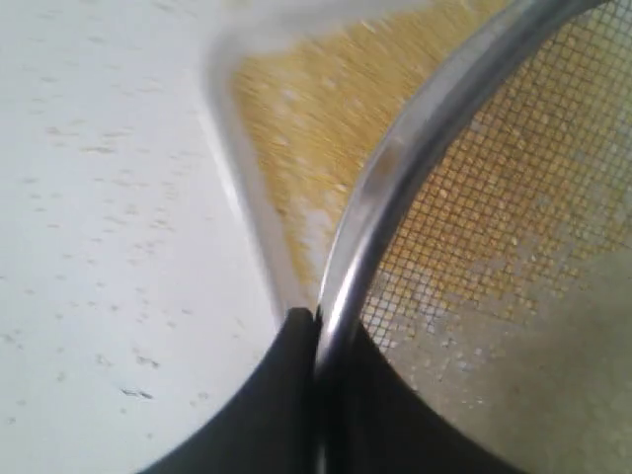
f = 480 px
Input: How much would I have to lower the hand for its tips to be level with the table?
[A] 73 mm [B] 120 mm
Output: B
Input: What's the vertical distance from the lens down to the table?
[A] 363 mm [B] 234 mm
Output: B
